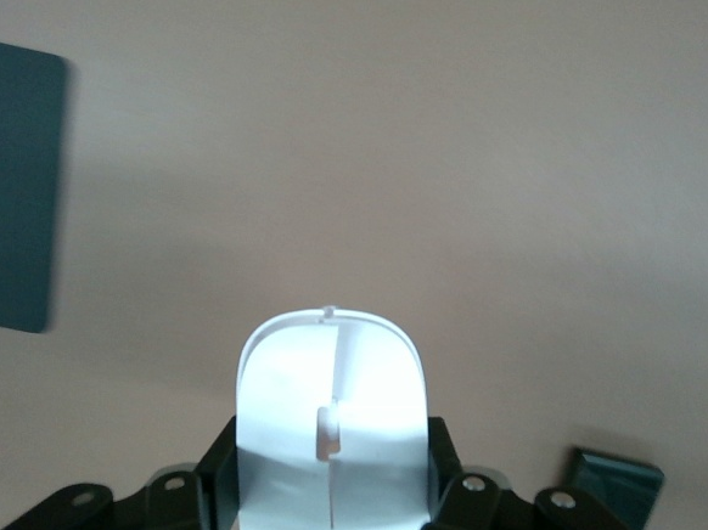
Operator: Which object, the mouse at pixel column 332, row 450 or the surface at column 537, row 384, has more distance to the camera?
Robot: the surface at column 537, row 384
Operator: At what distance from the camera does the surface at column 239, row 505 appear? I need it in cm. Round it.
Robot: That's 14 cm.
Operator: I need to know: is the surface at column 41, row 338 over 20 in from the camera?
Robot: nope
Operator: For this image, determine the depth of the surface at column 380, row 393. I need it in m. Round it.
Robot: 0.13 m or so.
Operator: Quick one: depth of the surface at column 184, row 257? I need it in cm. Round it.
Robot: 36 cm.
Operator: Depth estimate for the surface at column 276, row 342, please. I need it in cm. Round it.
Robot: 13 cm, roughly.
